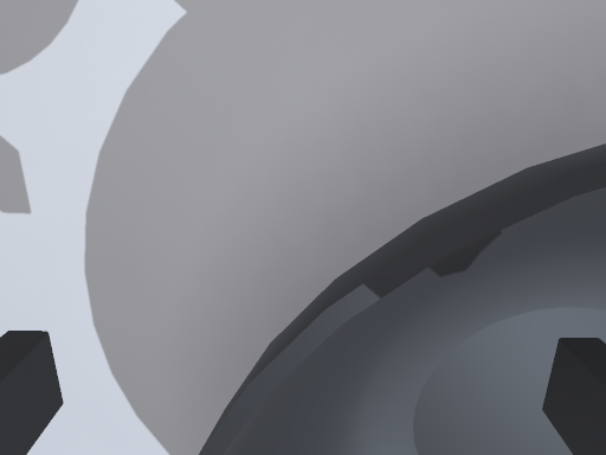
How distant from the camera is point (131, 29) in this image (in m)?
0.096

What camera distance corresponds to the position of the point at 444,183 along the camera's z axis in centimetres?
10.6

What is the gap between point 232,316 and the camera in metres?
0.121

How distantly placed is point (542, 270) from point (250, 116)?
7.8cm

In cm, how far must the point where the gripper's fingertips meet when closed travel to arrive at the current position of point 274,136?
5.3

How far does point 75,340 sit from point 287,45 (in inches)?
3.82

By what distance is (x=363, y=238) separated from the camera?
11.1cm

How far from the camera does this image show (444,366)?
119 mm

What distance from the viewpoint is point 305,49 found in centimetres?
9.7

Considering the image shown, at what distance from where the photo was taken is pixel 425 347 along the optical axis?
0.116 metres

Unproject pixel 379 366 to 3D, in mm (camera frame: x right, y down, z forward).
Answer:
(20, 36, 117)

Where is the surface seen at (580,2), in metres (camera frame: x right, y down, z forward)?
(0.057, -0.046, 0.092)

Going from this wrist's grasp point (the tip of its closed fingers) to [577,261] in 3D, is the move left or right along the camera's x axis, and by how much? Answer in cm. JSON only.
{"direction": "right", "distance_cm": 6.4}

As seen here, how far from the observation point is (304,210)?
109mm

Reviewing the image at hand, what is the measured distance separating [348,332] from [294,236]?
27mm

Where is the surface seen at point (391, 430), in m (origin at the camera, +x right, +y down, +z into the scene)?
(0.025, 0.057, 0.126)

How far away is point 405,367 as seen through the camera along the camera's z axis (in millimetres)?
118

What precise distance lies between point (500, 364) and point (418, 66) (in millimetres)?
79

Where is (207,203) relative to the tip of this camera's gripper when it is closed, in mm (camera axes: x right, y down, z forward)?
(-23, -32, 29)

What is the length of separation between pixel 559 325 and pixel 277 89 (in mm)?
91

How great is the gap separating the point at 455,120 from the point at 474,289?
0.041m
